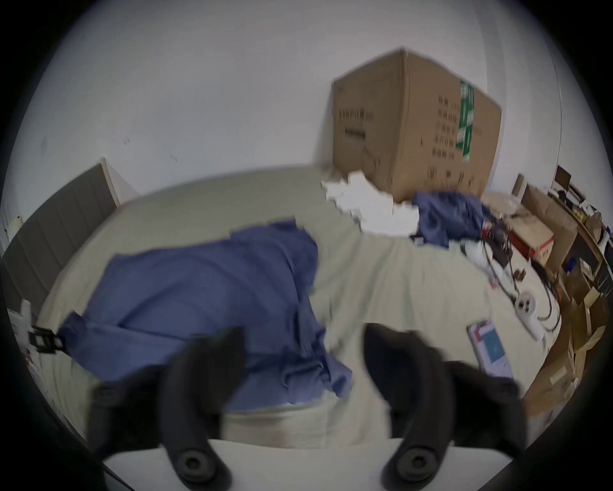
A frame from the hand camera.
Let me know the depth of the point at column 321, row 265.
338 mm.
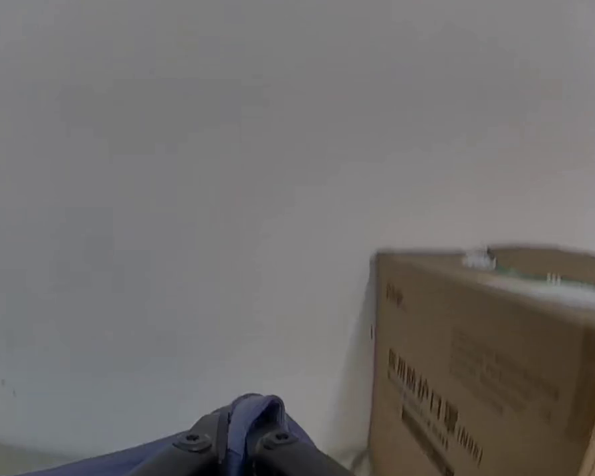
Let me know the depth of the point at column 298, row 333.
820 mm.
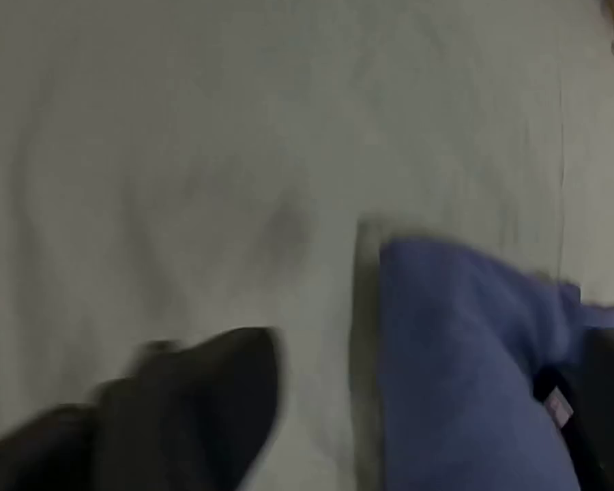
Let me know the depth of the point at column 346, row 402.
189 mm.
